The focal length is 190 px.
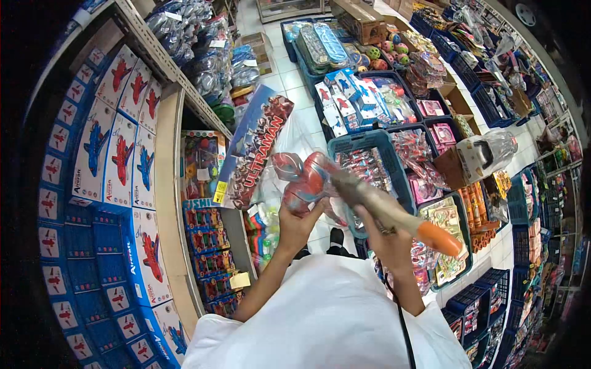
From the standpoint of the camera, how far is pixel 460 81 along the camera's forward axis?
1.836 metres

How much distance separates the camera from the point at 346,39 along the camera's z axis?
173.0cm

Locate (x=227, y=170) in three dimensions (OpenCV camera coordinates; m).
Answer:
(-0.091, -0.024, 0.204)

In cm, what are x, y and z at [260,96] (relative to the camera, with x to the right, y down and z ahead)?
(-5.3, -11.1, 19.7)

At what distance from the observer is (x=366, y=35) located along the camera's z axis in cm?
146.0

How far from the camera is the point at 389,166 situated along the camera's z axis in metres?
1.404

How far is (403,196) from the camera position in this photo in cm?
127.8

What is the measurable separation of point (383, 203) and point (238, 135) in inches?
7.24

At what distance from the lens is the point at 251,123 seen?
0.203 metres

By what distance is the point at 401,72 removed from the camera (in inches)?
59.45

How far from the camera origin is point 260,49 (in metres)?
1.598

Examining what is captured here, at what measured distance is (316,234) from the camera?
1.512 metres

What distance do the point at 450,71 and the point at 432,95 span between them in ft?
2.442

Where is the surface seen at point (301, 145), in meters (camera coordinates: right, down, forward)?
(-0.040, -0.417, 1.714)
